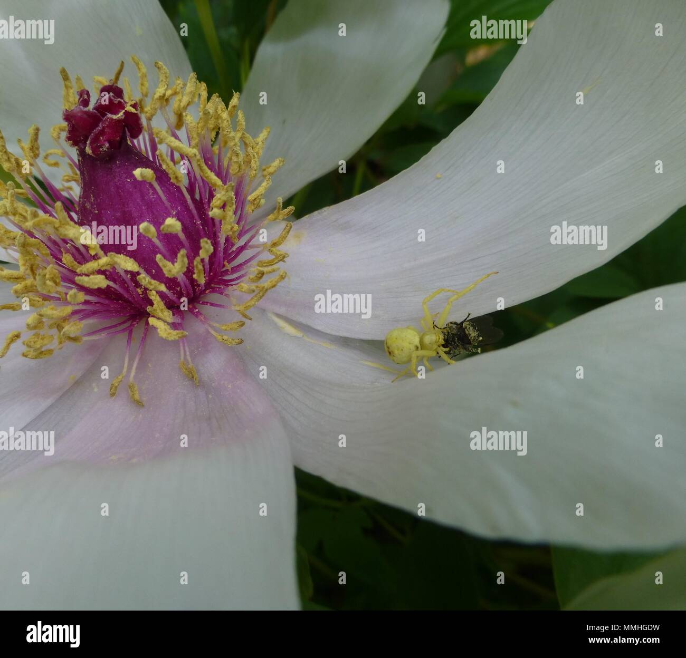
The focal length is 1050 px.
Next, the distance between the yellow stamen at [68, 91] and the small black insect at [469, 335]. Reply in plain English. Estimated: 3.0 inches.
Next, the distance between the yellow spider at [425, 339] and the spot at pixel [116, 542]. Reply in plain English. Estimated: 2.0 inches.
Next, the distance between the spot at pixel [156, 394] and the spot at pixel [644, 75]. Reply in plain English. Estimated: 3.3 inches.
